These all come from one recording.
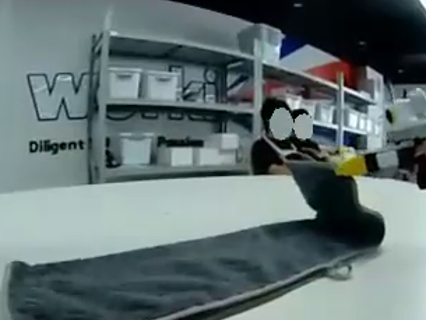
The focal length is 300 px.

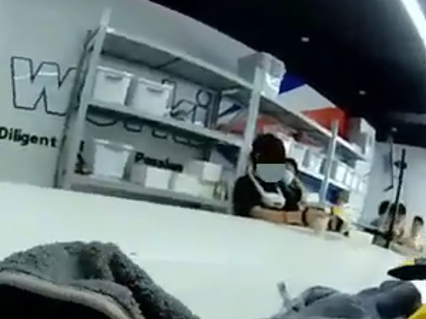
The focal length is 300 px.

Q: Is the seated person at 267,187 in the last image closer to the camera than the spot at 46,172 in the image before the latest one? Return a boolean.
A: true
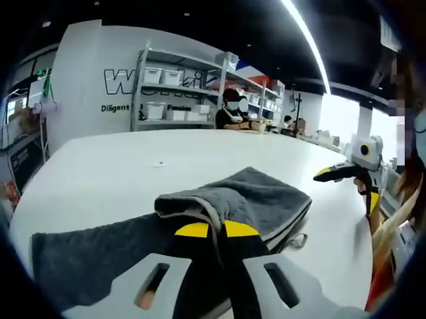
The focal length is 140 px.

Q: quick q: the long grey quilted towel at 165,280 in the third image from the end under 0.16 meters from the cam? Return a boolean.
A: false
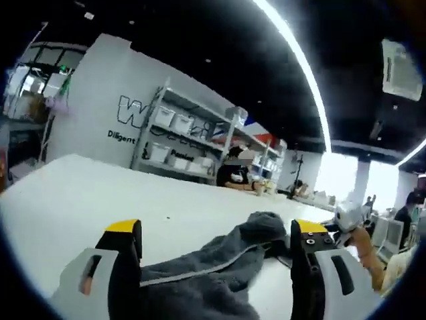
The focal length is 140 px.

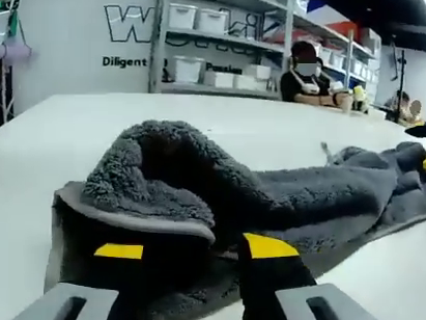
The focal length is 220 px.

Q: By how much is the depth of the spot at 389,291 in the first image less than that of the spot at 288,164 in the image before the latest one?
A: 5.15 meters
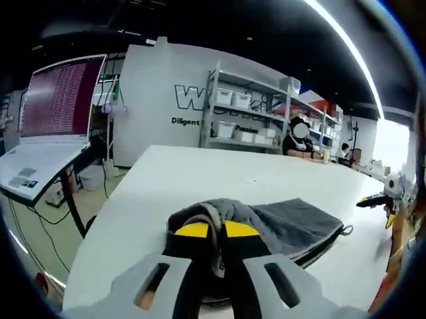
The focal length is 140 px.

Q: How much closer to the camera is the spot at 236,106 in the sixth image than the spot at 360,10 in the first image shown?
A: 1.01 meters
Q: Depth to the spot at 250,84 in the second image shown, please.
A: 2.83 meters
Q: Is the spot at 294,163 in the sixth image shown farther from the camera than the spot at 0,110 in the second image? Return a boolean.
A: false
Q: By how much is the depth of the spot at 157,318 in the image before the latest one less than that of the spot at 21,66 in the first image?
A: 2.14 meters
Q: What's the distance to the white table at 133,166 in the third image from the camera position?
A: 0.36 meters
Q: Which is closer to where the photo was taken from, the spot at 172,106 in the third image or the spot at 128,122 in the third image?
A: the spot at 128,122 in the third image
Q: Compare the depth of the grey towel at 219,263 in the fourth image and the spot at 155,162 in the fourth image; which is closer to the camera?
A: the grey towel at 219,263 in the fourth image
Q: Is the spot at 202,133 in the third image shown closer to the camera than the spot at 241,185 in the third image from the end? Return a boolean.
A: true
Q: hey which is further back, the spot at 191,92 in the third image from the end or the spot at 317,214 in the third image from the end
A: the spot at 191,92 in the third image from the end
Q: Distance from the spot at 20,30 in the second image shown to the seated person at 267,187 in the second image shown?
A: 2.36 meters
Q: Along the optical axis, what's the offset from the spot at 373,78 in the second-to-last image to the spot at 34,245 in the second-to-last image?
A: -3.53 meters
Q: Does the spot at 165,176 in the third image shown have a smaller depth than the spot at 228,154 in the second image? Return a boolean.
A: true
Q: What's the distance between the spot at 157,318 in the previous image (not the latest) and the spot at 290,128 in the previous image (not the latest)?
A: 0.57 meters
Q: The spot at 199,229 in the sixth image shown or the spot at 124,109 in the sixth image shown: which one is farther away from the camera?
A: the spot at 124,109 in the sixth image shown
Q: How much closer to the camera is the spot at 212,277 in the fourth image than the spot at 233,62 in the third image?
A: 2.30 meters
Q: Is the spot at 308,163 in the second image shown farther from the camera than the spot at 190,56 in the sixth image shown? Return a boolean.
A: true
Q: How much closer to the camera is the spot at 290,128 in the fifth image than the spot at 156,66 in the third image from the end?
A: 1.61 meters
